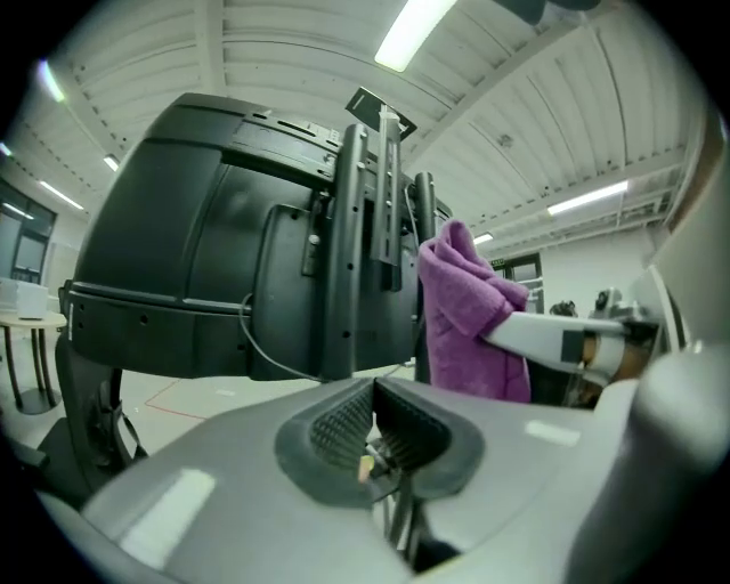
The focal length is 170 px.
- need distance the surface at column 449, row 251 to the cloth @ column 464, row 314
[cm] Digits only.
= 5.1
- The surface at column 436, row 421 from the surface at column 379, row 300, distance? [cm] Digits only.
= 31.1
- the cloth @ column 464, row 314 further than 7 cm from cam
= yes
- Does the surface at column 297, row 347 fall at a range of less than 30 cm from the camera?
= yes
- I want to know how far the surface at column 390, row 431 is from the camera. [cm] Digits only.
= 8.5
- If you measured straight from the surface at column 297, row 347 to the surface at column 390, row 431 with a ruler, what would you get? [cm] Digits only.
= 21.2
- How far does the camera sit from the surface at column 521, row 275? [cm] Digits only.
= 329.8
